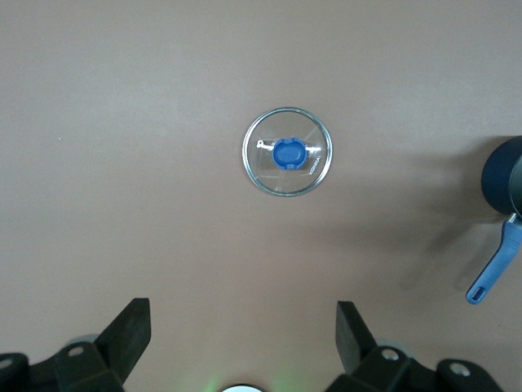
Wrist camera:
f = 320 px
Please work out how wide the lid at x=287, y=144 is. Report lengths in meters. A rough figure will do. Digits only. 0.17
